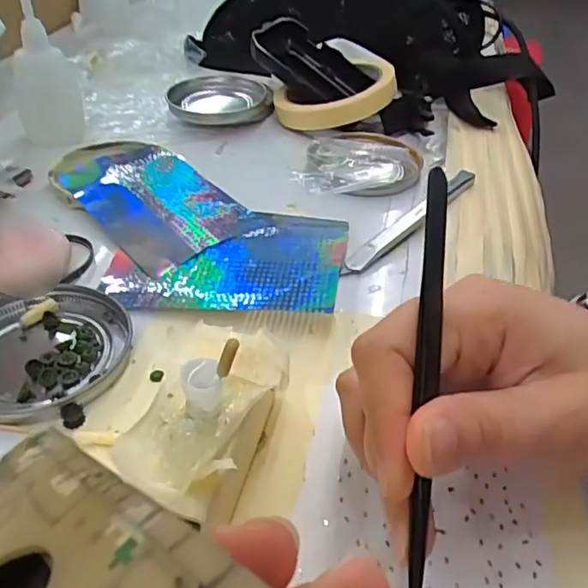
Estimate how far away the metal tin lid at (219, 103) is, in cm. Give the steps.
Endpoints: (167, 103), (273, 97)
Physical span ~ 8.6 cm
Span in pixels = sqrt((273 - 167)**2 + (103 - 97)**2) = 106 px
Focal length ~ 590 px
Depth = focal length * physical span / span in pixels = 590 * 8.6 / 106 = 47.9 cm
